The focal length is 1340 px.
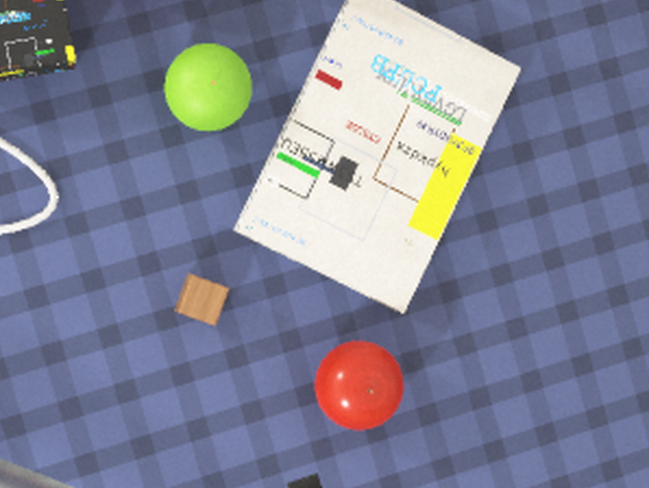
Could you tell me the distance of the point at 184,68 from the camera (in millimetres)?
1071

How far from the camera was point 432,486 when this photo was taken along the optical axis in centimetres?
117.7

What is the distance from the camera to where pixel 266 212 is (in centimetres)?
111.8

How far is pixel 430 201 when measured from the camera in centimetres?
114.6

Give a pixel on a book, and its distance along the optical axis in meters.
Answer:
[377, 149], 1.137 meters

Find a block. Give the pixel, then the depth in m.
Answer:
(201,299), 1.101 m

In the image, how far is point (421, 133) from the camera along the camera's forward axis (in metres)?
1.144

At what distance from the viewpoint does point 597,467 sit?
3.962 ft

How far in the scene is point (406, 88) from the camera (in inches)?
44.91

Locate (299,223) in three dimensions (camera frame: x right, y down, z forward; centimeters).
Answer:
(-2.1, -1.7, 112.4)

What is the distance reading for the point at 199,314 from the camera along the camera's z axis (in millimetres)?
1101
